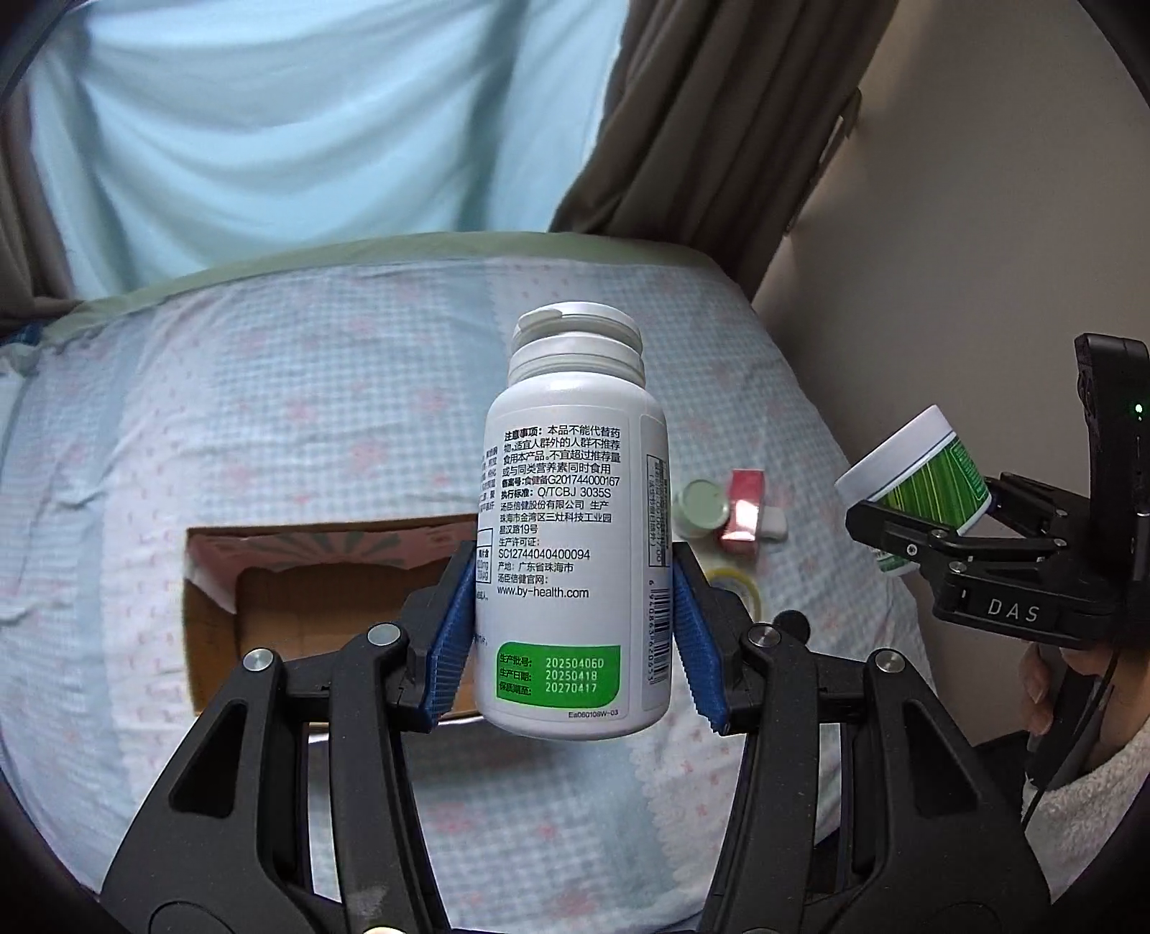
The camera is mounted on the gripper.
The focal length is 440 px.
Estimate the real-world distance between the open box at (302,611) and the red carton at (746,514). Use inches. A rough figure will do.
Answer:
20 inches.
Distance, the pale-lidded jar at (701,507) to the white bottle at (576,547)? Use inches. A rough figure will do.
Answer:
18 inches.
Give me the range from the camera to the white bottle at (576,547). Use inches. A rough figure will do.
Answer:
3 inches.
Which one's nearer, the red carton at (746,514) or the open box at (302,611)?
Answer:
The open box.
What's the z-distance of the pale-lidded jar at (701,507) from the camera? Use inches. A rough figure will do.
Answer:
20 inches.
